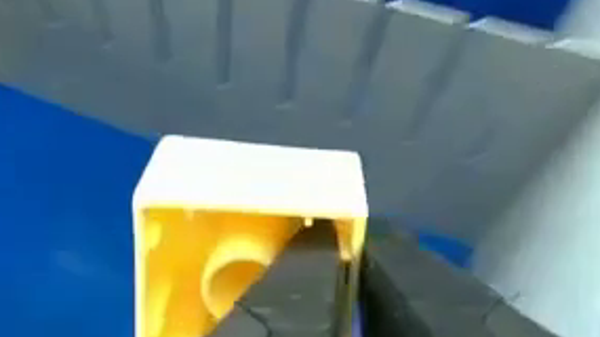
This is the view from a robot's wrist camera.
The 3D distance between the point at column 525, row 131 and the point at column 502, row 102 comes to 20 millimeters.
The picture puts the point at column 415, row 146 at a depth of 329 millimeters.
Comparing the point at column 420, row 319 with the point at column 525, row 131, the object at greater depth is the point at column 525, row 131.
Between the point at column 420, row 319 and the point at column 249, row 230, the distance is 40 millimeters.
Measured from the camera, the farther of the point at column 251, row 133 and the point at column 201, row 194 is the point at column 251, row 133.
The estimated depth of the point at column 249, row 230 from the camera is 106 millimeters.
